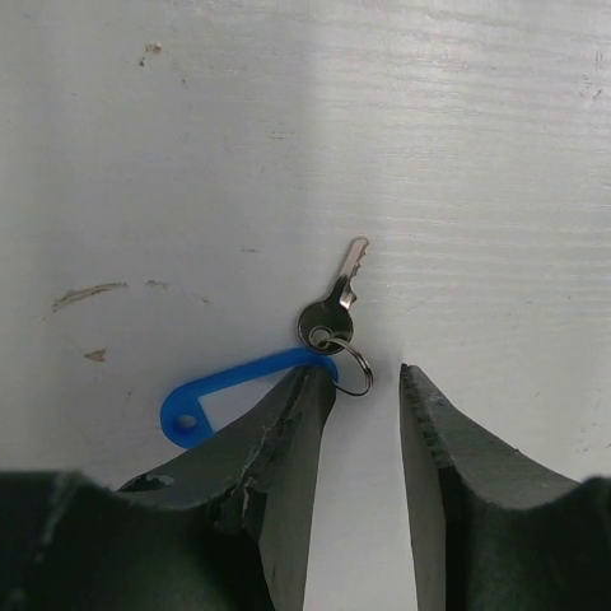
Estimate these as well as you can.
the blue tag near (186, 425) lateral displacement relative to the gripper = left: 5 centimeters
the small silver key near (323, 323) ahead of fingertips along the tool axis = 1 centimeter
